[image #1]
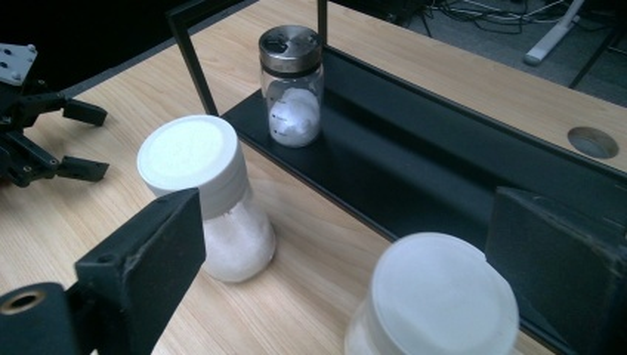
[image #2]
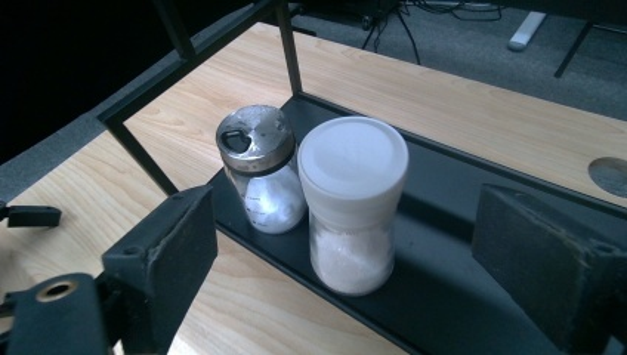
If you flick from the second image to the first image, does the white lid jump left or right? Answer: left
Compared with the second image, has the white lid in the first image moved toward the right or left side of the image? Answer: left
